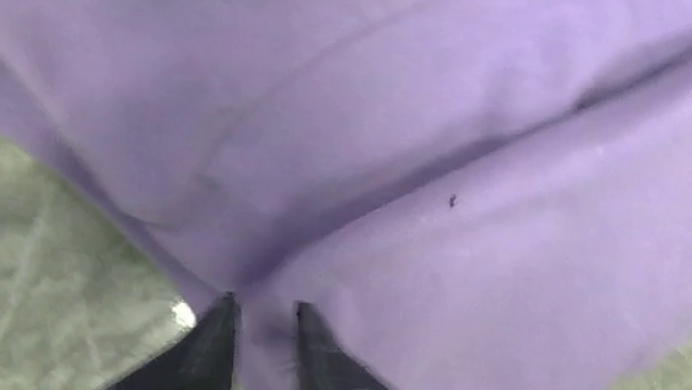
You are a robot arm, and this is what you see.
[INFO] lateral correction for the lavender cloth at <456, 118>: Right.
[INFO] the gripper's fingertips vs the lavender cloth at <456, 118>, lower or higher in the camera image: Lower.
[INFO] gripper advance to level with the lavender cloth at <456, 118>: 0.065 meters.
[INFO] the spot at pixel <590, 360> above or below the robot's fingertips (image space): Below.
